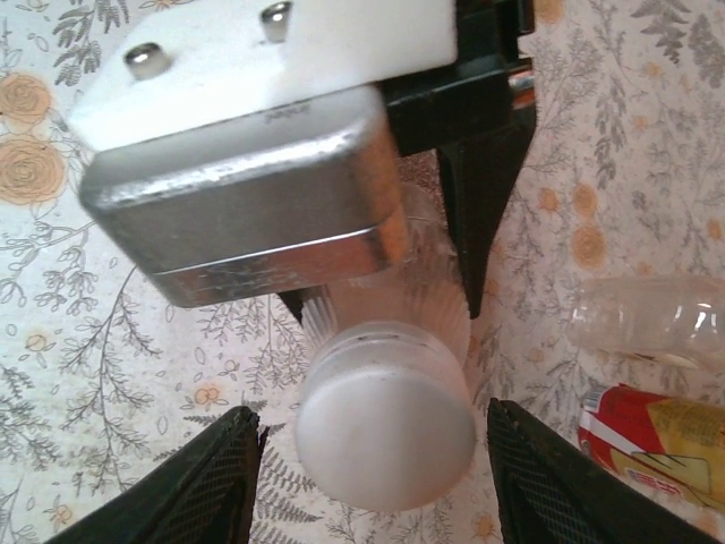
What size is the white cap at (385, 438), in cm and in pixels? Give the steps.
Physical size ≈ 4.1 cm
Edge pixels: (385, 324), (385, 510)
Apparent size = 510 - 324 = 186 px
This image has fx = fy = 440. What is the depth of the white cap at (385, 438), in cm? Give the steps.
Distance from the camera = focal length · physical size / apparent size = 440 · 4.1 / 186 = 9.7 cm
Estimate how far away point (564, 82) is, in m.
0.377
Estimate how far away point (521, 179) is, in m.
0.356
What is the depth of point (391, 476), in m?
0.094
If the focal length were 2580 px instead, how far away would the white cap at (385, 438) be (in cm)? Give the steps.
Distance from the camera = focal length · physical size / apparent size = 2580 · 4.1 / 186 = 56.9 cm
